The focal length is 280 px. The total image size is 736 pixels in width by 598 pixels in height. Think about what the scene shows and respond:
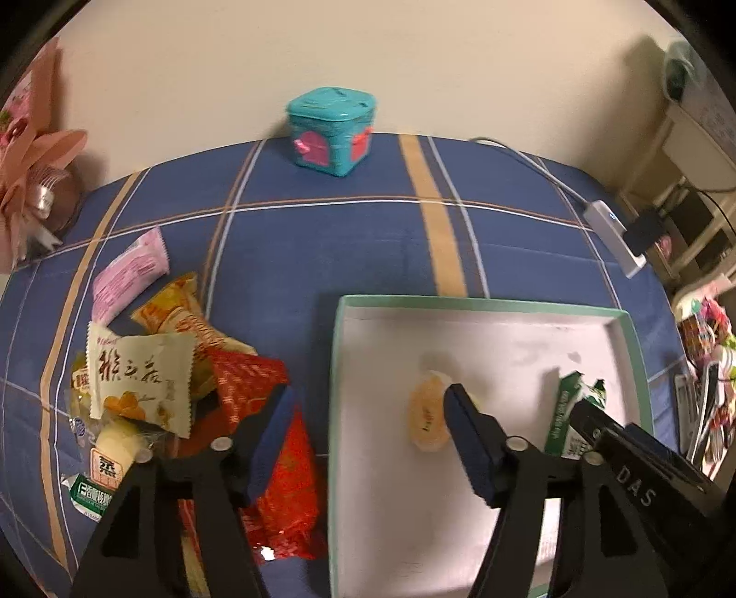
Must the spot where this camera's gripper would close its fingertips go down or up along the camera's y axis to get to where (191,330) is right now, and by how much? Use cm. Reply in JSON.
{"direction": "up", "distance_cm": 2.5}

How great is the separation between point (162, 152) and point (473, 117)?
0.482 m

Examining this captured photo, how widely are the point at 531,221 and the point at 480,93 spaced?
20.7 centimetres

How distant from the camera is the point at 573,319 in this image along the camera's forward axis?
0.215 metres

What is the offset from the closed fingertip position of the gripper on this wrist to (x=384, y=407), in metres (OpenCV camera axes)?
(0.012, 0.027, 0.054)

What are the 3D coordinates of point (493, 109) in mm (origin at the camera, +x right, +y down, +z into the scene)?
(188, -307, 306)

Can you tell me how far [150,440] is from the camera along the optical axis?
0.129 m

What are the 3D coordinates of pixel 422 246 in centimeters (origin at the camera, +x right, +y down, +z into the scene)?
(5.1, -6.3, 24.8)

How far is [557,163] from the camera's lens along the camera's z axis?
37.3 centimetres

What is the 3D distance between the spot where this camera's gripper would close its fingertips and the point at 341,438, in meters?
0.064

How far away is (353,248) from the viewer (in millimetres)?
243

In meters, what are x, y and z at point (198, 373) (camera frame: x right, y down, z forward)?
(-0.111, 0.038, 0.161)

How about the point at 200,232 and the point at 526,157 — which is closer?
the point at 200,232

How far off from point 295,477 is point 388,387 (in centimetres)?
8.8

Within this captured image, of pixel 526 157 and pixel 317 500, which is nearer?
pixel 317 500

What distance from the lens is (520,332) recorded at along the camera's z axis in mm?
216

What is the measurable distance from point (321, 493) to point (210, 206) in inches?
11.64

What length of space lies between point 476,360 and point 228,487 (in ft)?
0.620

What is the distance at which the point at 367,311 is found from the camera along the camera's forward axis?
7.95 inches

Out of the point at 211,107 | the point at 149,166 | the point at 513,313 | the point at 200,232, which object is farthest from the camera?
the point at 149,166

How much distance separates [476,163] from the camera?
32.7cm

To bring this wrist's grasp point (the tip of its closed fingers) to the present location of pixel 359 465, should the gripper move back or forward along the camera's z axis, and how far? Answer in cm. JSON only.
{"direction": "forward", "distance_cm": 3.6}

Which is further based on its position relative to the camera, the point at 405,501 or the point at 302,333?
the point at 302,333

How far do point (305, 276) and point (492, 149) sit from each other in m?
0.361

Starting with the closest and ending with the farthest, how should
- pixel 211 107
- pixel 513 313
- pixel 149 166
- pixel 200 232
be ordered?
pixel 513 313 → pixel 200 232 → pixel 211 107 → pixel 149 166

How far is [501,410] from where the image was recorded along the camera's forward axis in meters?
0.187

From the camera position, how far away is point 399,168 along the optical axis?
304 millimetres
